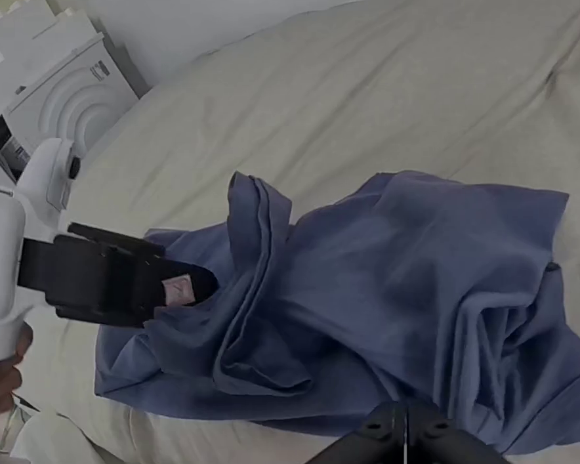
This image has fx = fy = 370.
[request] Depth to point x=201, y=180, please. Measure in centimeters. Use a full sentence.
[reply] The camera sees point x=201, y=180 at a depth of 48.1 centimeters.
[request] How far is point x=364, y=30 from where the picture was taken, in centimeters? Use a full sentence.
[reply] Point x=364, y=30 lies at roughly 64.1 centimeters from the camera.
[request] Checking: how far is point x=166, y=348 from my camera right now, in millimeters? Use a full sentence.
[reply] The distance between the lens and point x=166, y=348 is 208 millimeters.
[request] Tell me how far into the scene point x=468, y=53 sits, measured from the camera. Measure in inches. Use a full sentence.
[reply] Looking through the camera, point x=468, y=53 is about 15.3 inches away.
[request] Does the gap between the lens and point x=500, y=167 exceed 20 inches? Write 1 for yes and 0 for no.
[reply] 0
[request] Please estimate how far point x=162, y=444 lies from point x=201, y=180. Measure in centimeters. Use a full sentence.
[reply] A straight line from point x=162, y=444 to point x=201, y=180 would be 31.7 centimeters long.
